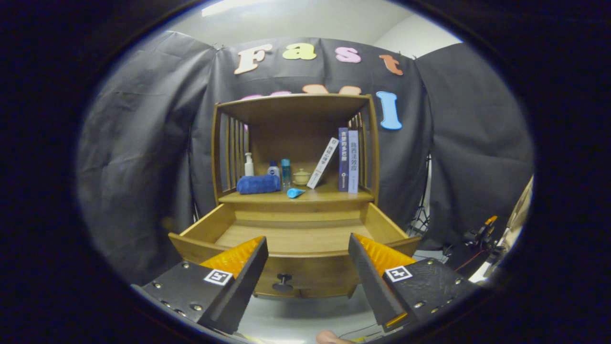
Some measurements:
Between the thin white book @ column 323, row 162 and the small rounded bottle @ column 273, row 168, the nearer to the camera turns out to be the thin white book.
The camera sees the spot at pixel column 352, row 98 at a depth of 459 millimeters.
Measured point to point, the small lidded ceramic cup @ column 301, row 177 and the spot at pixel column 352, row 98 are 444 millimeters apart.
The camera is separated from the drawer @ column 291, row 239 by 454 millimeters.
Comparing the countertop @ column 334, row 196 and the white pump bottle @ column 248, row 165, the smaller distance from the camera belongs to the countertop.
